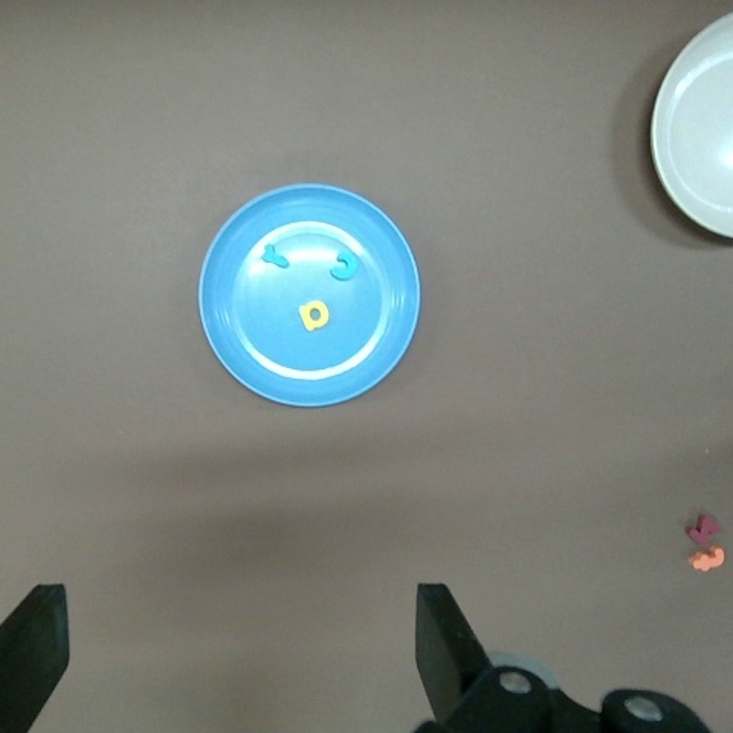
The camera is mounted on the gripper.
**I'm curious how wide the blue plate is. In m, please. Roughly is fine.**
0.20

